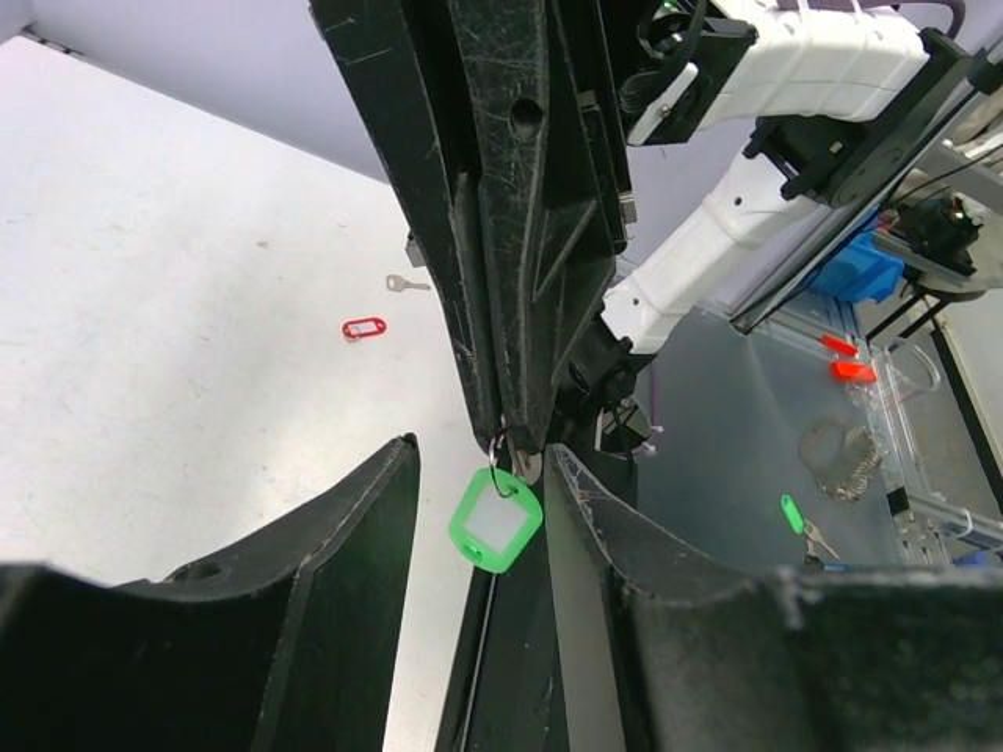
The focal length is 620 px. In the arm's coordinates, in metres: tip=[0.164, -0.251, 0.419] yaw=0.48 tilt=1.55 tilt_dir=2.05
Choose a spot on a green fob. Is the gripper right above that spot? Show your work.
Green fob: at (492, 525)
Going straight down, the gripper lands at: (311, 721)
Offset right in the image ≈ 0.011 m
Offset up in the image ≈ -0.007 m, ignoring height (the point only appears above the landing spot because of the viewpoint)
Image right, in the arm's axes = (cos(yaw), sin(yaw)) = (cos(0.48), sin(0.48)) = (0.887, 0.462)
Image up, in the arm's axes = (-sin(yaw), cos(yaw)) = (-0.462, 0.887)
Move = offset right × image right + offset up × image up = 0.011 × (0.887, 0.462) + (-0.007) × (-0.462, 0.887) = (0.013, -0.001) m
Goal = tip + move = (0.164, -0.251) + (0.013, -0.001) = (0.177, -0.252) m
Length of the move = √(0.013² + (-0.001)²) = 0.013 m
Lined up (within 0.02 m)? 0.013 < 0.02, so yes
